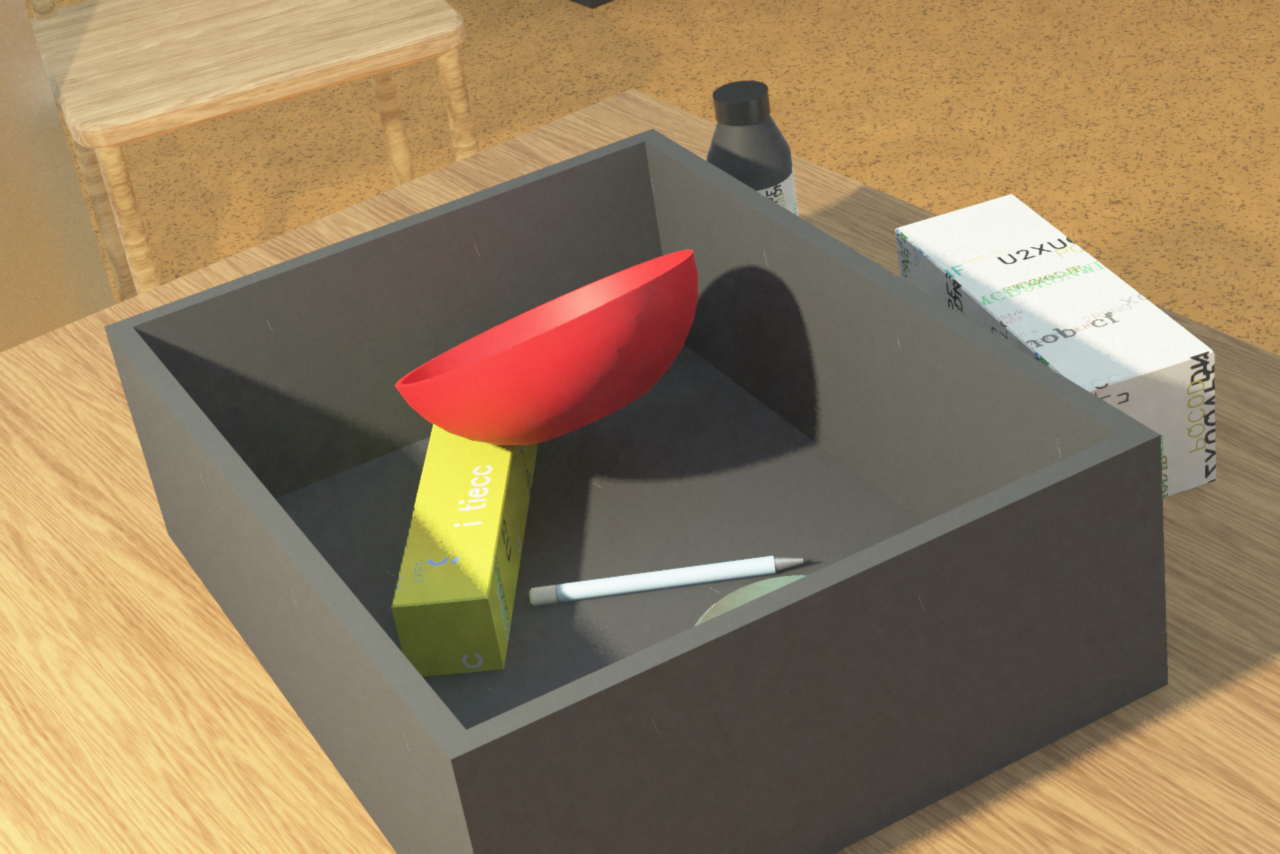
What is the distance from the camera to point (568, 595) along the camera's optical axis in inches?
39.69

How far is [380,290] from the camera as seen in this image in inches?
43.61

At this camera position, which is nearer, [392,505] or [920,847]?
[920,847]

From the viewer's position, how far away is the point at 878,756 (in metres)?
0.841

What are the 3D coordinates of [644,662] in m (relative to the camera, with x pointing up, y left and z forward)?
(-0.081, -0.002, 0.772)

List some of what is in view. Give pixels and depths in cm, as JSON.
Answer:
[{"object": "bowl", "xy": [562, 358], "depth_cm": 97.0}, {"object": "pen", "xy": [662, 579], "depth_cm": 100.6}]

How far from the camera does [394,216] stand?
1405 mm

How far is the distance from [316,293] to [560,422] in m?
0.165

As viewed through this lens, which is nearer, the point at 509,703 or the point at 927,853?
the point at 927,853

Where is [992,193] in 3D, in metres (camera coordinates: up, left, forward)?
(0.305, -0.460, 2.915)

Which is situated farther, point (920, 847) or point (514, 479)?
point (514, 479)

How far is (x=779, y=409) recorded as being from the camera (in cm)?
112.1

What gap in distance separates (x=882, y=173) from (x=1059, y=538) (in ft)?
7.261

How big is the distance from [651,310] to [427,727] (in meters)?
0.285

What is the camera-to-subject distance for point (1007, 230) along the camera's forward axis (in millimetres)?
1117

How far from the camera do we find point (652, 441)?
1120 millimetres

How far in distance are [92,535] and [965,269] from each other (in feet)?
1.500

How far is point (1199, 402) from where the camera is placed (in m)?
1.002
